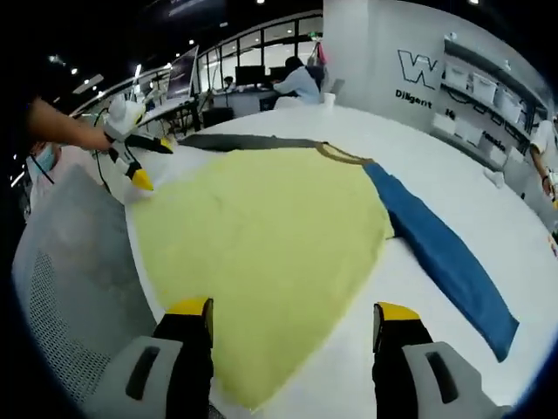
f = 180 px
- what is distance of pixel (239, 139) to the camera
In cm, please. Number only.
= 46.2
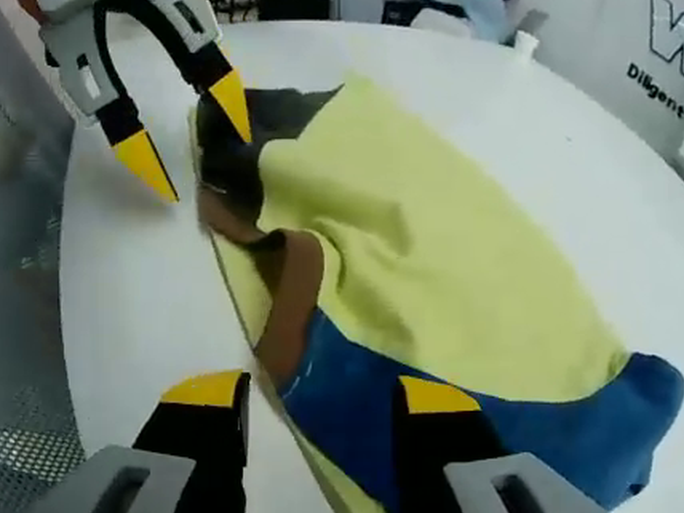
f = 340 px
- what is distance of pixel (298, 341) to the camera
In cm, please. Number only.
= 14.5
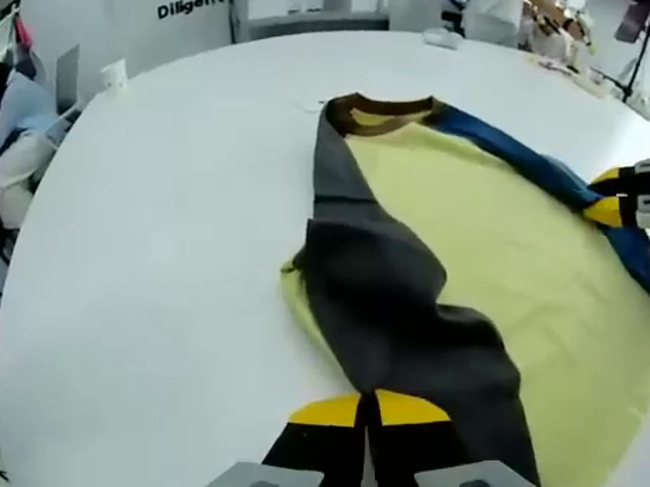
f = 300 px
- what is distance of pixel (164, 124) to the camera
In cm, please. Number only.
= 37.0
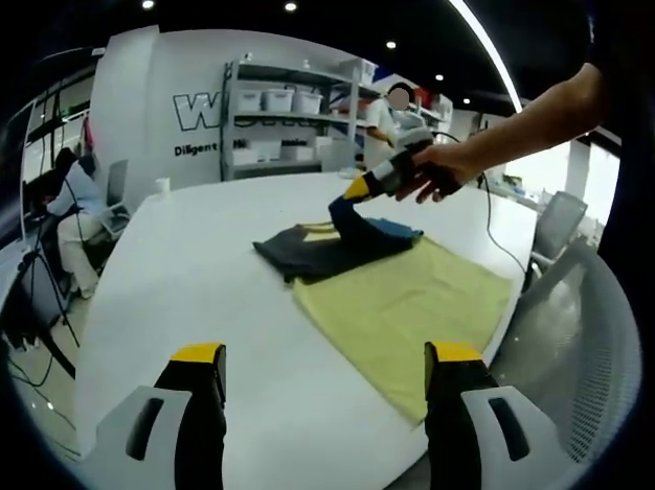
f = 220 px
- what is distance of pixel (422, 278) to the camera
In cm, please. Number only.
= 34.7
